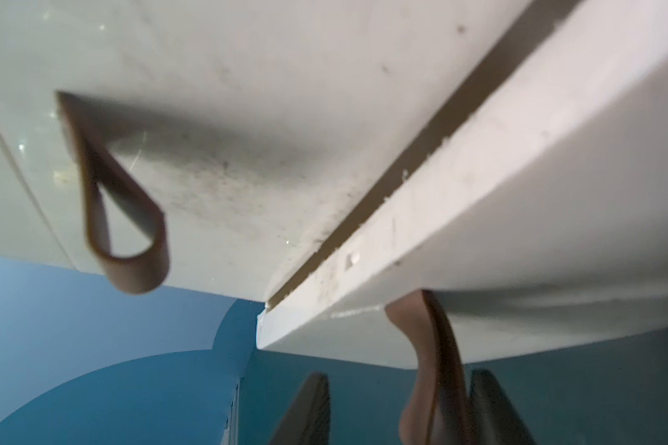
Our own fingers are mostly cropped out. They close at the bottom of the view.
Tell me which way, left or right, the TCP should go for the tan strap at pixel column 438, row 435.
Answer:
right
